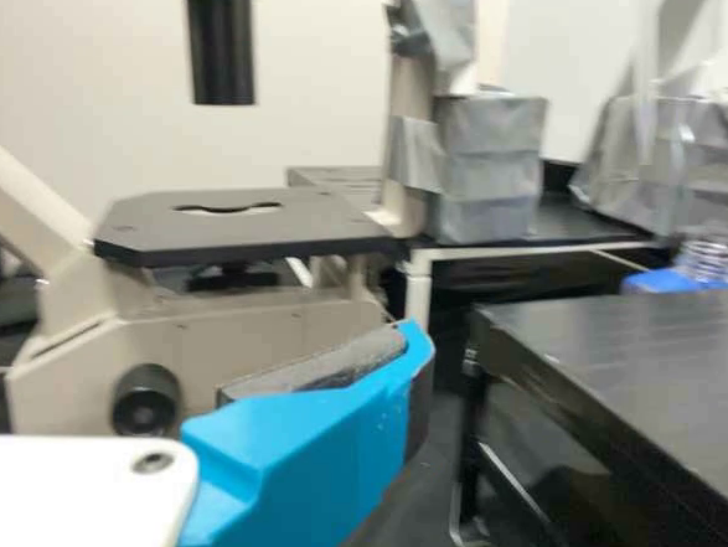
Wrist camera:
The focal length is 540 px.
Out of the point at (19,221) and the point at (710,187), which is closer in?
point at (19,221)

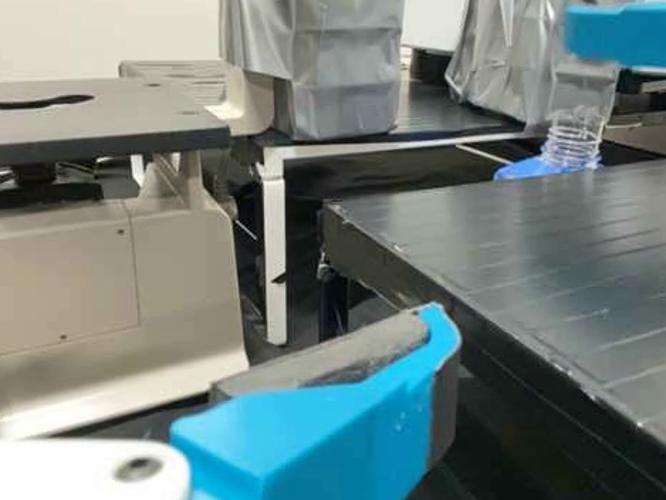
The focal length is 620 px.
Out of the point at (499,91) and the point at (382,230), which is closer in?
point at (382,230)

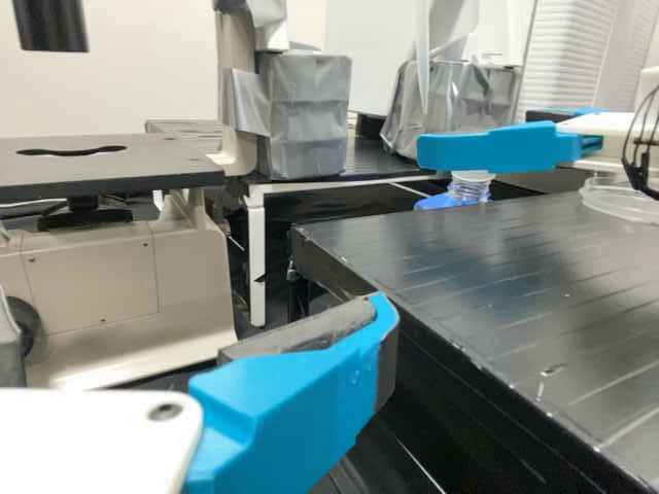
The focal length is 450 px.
Out of the point at (34,151) and the point at (643,51), which is closer in?
point at (34,151)

